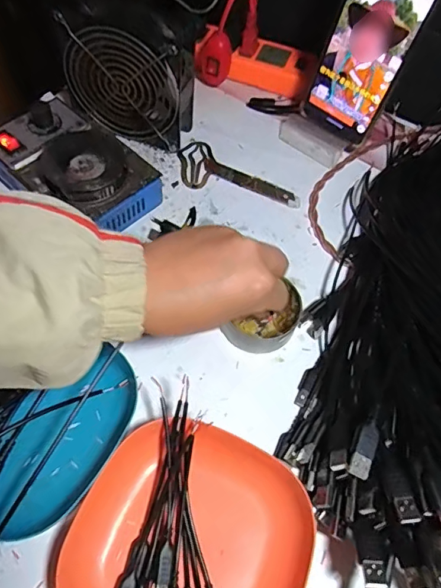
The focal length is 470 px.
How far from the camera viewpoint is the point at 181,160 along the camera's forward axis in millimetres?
485

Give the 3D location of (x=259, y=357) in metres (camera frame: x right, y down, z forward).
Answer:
(0.032, 0.051, 0.384)

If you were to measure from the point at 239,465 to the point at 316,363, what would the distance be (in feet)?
0.35

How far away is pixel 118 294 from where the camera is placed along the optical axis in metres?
0.26

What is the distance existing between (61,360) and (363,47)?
380mm

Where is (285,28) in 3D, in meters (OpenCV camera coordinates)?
(0.072, -0.297, 0.529)

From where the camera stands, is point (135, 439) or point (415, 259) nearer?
point (135, 439)

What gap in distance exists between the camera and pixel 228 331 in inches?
15.31

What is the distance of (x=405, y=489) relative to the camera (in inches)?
11.26

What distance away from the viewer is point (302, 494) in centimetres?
30.4

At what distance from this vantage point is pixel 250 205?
1.515 feet

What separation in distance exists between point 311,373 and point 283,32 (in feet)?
1.28

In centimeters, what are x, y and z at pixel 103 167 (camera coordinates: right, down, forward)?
(-10.0, -10.8, 40.3)

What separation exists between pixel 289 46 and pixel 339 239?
0.26m

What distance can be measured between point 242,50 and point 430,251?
324mm

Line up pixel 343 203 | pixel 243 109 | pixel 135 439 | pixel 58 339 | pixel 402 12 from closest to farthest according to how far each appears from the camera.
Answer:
pixel 58 339
pixel 135 439
pixel 402 12
pixel 343 203
pixel 243 109

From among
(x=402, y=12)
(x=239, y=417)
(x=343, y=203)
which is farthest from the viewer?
(x=343, y=203)

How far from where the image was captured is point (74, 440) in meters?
0.34

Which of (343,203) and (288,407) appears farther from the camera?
(343,203)

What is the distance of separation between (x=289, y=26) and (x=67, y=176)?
12.51 inches

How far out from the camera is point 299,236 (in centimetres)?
44.7

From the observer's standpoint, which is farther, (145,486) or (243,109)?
(243,109)

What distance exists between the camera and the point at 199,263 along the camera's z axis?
28.5 centimetres
